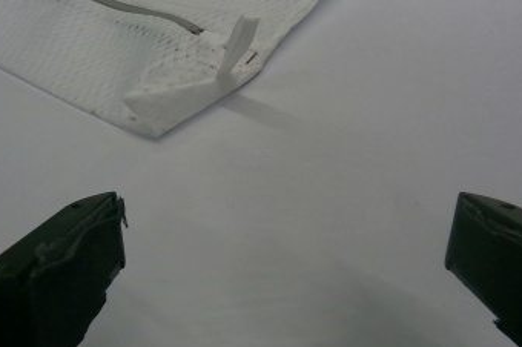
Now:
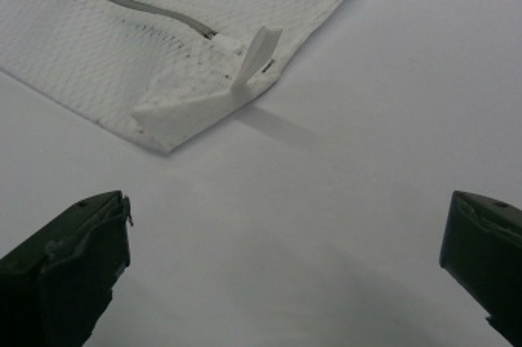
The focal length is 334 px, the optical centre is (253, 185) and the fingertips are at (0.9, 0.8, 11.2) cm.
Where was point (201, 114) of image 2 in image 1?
[189, 100]
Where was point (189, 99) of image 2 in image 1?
[177, 86]
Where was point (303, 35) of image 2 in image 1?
[285, 29]
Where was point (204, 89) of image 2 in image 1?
[191, 78]
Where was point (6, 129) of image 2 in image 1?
[7, 122]
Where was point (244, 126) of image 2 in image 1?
[231, 113]
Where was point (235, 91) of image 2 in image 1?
[220, 79]
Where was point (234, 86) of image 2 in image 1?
[218, 75]
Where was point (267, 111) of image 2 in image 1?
[253, 99]
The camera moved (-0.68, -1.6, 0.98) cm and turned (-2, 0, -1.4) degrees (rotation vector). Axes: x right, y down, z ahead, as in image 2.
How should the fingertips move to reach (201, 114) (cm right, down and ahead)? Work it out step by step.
In image 1: (189, 100)
Lens distortion: small
Without the rotation = (189, 100) rotated by (2, 0, 1.4) degrees = (191, 86)
Parallax in y = 86 - 114 = -28 px
Pixels from centre = 86 - 185 = -99 px
Depth = (focal length * move down - pixels from centre * move ahead) / parallax = (334 * (-1.6) - (-99) * 0.98) / (-28) = (-534.4 - (-97.02)) / (-28) = -437.38 / (-28) = 15.6 cm
Right of the camera = (x - centre x) * depth / focal length = (201 - 253) * 15.6 / 334 = -2.4 cm
Down from the camera = (y - centre y) * depth / focal length = (114 - 185) * 15.6 / 334 = -3.3 cm
From the fingertips = (right, down, depth) - fingertips = (-2.4, -3.3, 15.6) - (0.9, 0.8, 11.2) = (-3.3, -4.1, 4.4) cm
Would the fingertips close on that exact spot? no
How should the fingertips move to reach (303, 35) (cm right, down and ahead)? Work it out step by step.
In image 1: (285, 29)
Lens distortion: small
Without the rotation = (285, 29) rotated by (2, 0, 1.4) degrees = (290, 15)
Parallax in y = 15 - 35 = -20 px
Pixels from centre = 15 - 185 = -170 px
Depth = (focal length * move down - pixels from centre * move ahead) / parallax = (334 * (-1.6) - (-170) * 0.98) / (-20) = (-534.4 - (-166.6)) / (-20) = -367.8 / (-20) = 18.4 cm
Right of the camera = (x - centre x) * depth / focal length = (303 - 253) * 18.4 / 334 = 2.8 cm
Down from the camera = (y - centre y) * depth / focal length = (35 - 185) * 18.4 / 334 = -8.3 cm
From the fingertips = (right, down, depth) - fingertips = (2.8, -8.3, 18.4) - (0.9, 0.8, 11.2) = (1.9, -9.1, 7.2) cm
Would the fingertips close on that exact spot? no
